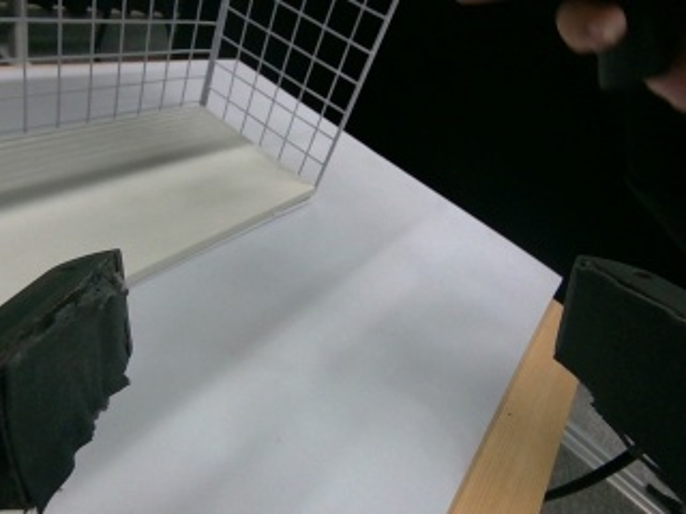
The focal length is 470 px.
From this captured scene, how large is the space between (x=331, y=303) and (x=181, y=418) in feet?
0.475

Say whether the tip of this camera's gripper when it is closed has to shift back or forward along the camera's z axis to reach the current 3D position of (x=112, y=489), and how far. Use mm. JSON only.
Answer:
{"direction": "forward", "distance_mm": 81}

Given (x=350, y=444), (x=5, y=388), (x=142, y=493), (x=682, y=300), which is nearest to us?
(x=5, y=388)

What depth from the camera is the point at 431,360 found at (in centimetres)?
34.4

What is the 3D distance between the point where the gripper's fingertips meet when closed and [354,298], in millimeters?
248

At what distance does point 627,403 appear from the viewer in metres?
0.081

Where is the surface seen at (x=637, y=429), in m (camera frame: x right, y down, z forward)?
(0.047, 0.028, 0.079)

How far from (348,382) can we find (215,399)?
0.287 ft

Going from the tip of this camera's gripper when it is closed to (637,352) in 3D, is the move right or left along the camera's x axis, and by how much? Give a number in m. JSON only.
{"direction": "right", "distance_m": 0.048}

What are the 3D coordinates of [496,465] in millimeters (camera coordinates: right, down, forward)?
(103, 141, 323)

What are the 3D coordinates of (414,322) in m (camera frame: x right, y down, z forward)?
(0.055, 0.051, 0.370)

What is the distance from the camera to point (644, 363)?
77 mm

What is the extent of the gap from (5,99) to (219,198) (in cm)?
19.6

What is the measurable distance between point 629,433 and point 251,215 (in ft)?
1.023

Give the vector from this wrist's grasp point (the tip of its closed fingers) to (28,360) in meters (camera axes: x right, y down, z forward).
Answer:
(-0.041, 0.006, -0.055)

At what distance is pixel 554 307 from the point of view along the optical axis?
0.518 m

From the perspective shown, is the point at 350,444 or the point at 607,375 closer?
the point at 607,375

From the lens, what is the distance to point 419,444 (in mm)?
284

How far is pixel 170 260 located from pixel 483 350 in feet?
0.815

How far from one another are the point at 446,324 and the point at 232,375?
7.42 inches

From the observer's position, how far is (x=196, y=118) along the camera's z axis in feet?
1.439

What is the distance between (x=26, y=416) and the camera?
5.8cm

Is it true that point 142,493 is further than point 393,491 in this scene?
No

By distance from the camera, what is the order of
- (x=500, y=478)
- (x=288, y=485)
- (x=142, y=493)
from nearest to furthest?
(x=142, y=493) → (x=288, y=485) → (x=500, y=478)

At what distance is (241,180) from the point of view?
39.0cm

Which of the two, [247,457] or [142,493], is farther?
[247,457]

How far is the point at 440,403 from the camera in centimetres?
31.7
